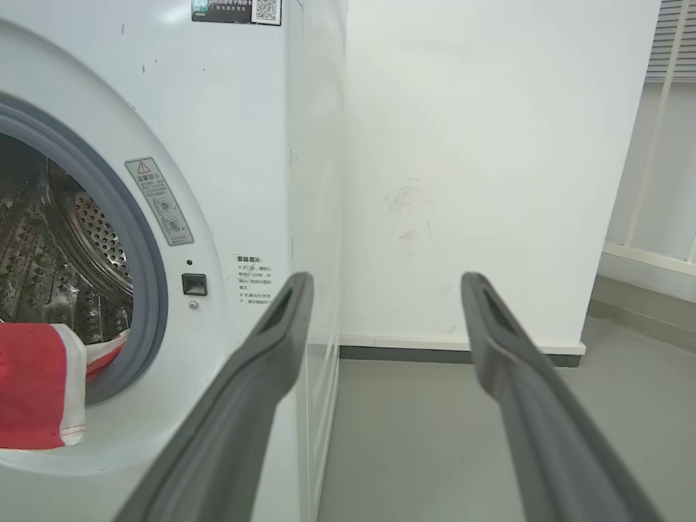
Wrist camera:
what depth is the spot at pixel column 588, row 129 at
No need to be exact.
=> It's about 839 mm away.
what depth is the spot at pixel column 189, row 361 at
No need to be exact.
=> It's about 413 mm away.
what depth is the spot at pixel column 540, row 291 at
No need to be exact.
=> It's about 983 mm away.
